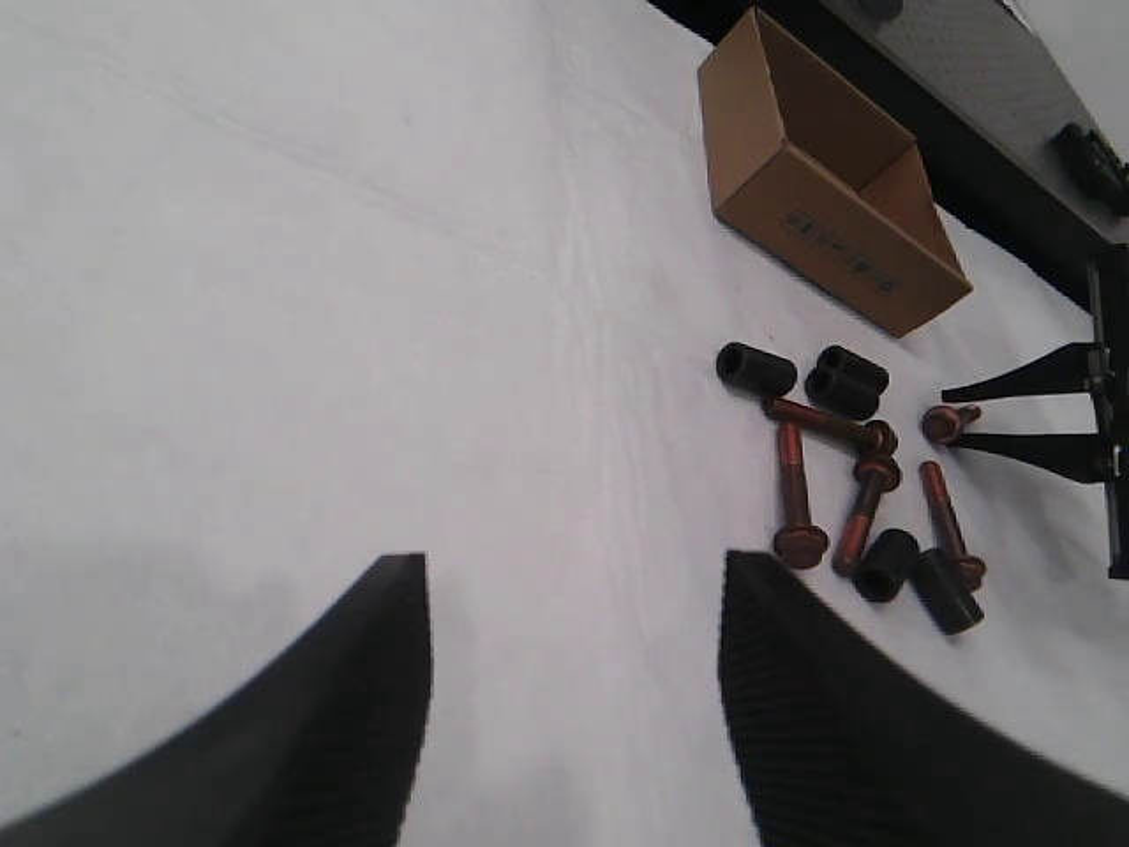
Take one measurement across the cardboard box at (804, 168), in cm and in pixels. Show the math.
Actual size: about 19.9 cm
Endpoints: (699, 81), (962, 298)
Size in pixels = sqrt((962 - 699)^2 + (298 - 81)^2) = 341 px
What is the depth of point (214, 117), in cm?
28.0
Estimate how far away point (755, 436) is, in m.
0.37
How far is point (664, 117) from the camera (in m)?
0.49
